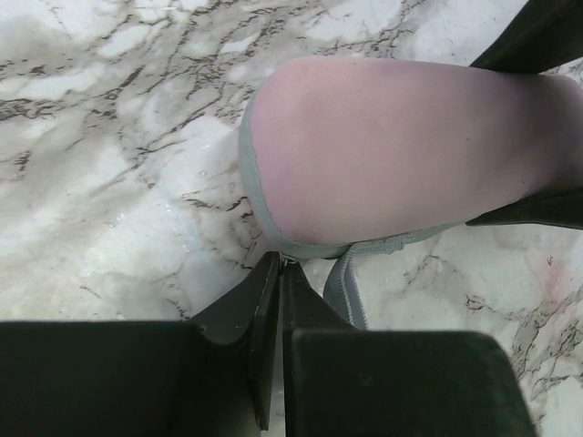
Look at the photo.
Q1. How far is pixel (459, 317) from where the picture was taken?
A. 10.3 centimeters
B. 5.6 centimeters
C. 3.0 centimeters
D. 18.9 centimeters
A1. D. 18.9 centimeters

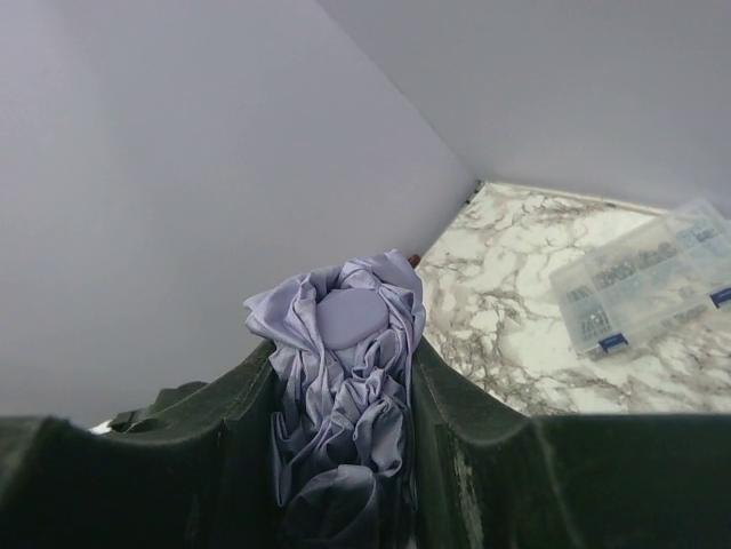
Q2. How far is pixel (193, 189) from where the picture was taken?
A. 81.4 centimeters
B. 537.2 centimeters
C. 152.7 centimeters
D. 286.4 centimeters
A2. A. 81.4 centimeters

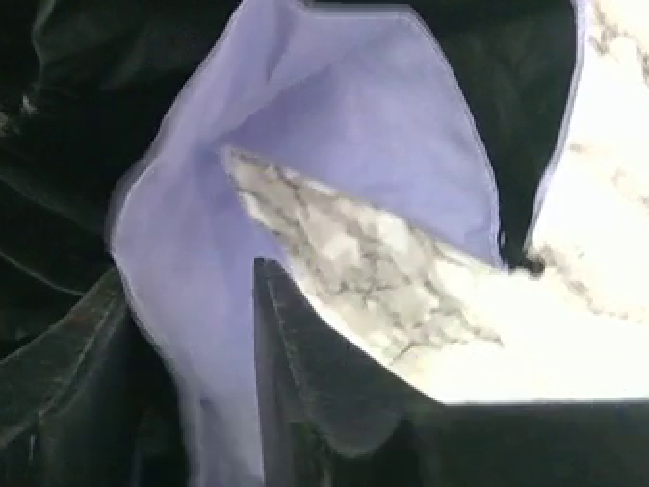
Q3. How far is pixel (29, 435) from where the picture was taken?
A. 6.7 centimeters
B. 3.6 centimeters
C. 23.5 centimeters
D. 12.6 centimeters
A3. A. 6.7 centimeters

